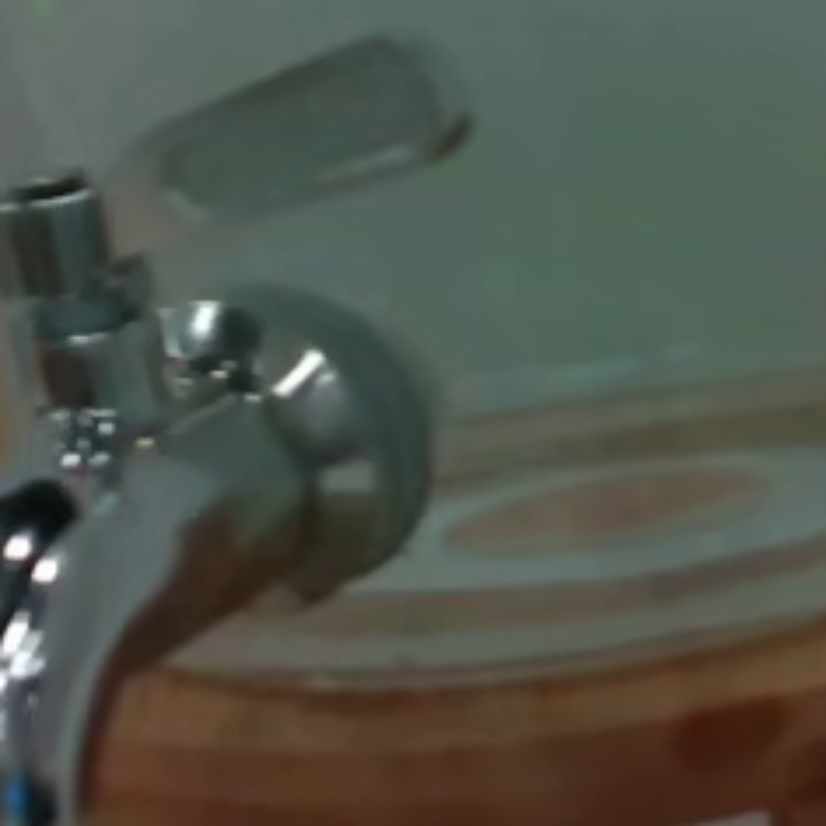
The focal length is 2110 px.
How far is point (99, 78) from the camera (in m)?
0.22
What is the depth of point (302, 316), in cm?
21.2
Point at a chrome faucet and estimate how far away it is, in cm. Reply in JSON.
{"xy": [113, 554], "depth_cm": 18.9}
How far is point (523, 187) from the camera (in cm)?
22.1
